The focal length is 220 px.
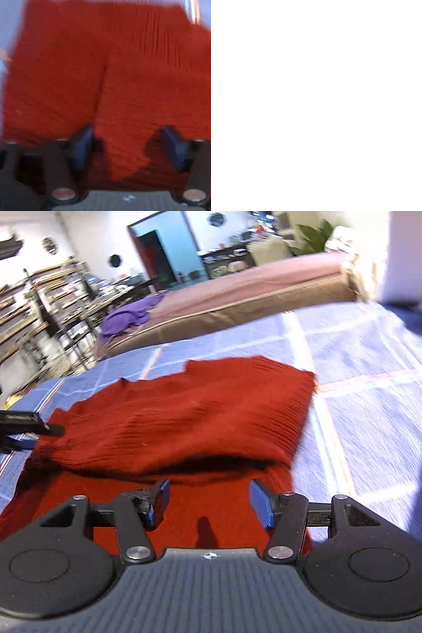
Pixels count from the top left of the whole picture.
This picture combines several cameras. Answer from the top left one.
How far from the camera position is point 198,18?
257 mm

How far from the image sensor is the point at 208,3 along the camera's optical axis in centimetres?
27.8

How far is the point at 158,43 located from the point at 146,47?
1.5 cm

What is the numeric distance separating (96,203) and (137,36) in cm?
18.0

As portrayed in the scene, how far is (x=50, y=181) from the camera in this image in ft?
0.231

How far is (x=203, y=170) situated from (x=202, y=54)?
17.5 cm

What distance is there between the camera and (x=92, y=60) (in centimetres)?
17.1

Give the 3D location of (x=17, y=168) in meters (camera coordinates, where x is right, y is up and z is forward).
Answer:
(-0.034, -0.025, 0.078)

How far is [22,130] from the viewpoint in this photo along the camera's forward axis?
151 millimetres

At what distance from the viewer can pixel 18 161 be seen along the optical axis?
0.270 ft

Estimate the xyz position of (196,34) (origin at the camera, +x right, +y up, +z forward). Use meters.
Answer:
(0.103, 0.079, 0.227)

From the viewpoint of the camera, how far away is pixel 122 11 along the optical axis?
0.714ft

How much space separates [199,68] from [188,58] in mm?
15

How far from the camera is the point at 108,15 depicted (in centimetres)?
21.3

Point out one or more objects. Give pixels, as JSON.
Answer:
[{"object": "red knitted garment", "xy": [156, 75]}]
